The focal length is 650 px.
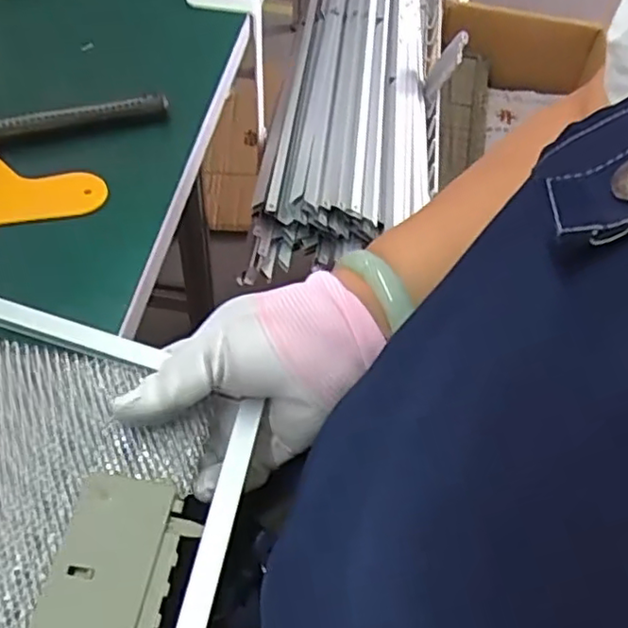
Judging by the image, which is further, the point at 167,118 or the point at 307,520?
the point at 167,118

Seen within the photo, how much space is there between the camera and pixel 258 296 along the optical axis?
32.8 cm

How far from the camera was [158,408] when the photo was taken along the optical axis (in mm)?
304

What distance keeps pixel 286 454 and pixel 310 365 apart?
0.199 feet

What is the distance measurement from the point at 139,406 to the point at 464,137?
0.73 m

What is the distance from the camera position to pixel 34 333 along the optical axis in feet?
1.13

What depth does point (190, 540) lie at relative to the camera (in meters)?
0.29

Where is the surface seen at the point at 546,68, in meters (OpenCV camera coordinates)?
(0.374, -0.395, 1.044)

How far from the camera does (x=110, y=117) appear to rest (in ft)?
1.46

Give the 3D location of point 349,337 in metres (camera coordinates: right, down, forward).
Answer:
(0.017, 0.011, 0.314)

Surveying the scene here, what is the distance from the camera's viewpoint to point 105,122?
0.45 meters

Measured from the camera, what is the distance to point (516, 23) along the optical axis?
1.01 meters

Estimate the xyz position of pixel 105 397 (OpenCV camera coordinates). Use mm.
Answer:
(-103, 41, 325)

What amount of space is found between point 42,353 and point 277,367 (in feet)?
0.41

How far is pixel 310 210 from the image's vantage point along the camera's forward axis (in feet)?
1.97

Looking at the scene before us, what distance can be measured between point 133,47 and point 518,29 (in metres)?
0.65

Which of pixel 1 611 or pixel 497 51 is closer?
pixel 1 611

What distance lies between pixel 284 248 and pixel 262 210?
0.141 feet

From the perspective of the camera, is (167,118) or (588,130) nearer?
(588,130)

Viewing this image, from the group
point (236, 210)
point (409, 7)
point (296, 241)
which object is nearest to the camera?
point (296, 241)

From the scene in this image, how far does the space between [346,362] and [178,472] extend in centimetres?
9.3

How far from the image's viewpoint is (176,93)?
68.6 centimetres

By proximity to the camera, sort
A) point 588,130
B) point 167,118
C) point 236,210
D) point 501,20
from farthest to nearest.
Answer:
point 236,210 > point 501,20 > point 167,118 > point 588,130
